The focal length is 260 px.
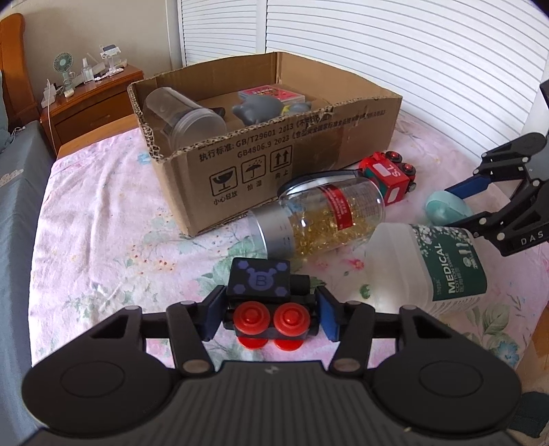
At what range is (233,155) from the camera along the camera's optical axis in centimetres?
16.1

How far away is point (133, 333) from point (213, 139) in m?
0.118

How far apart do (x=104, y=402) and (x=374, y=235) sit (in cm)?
17.1

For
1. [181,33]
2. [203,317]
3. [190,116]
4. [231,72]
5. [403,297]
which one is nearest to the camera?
[203,317]

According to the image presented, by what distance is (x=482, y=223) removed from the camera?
14.7 cm

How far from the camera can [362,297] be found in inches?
6.50

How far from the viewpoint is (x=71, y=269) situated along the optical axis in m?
0.170

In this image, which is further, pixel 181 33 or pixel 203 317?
pixel 181 33

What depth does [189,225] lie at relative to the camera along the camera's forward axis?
18.0 cm

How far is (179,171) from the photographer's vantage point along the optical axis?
0.472 feet

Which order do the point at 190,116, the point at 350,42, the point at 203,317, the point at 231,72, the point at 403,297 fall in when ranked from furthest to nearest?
the point at 350,42
the point at 231,72
the point at 190,116
the point at 403,297
the point at 203,317

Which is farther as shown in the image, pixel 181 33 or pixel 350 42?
pixel 181 33

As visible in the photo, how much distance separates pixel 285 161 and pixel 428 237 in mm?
119

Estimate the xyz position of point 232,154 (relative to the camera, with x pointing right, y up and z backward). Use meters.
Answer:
(-0.025, 0.050, -0.160)

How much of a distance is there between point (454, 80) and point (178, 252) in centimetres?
55.2

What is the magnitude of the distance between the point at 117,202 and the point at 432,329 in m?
0.264

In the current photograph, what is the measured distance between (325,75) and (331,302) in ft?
1.031

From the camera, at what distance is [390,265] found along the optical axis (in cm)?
14.3

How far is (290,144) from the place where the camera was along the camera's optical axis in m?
0.184

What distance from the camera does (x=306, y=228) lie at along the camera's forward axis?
158mm

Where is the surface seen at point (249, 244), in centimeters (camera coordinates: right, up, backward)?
(-1.6, -1.0, -19.2)

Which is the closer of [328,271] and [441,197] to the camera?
[328,271]

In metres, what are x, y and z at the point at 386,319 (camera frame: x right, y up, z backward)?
(0.046, -0.036, -0.091)
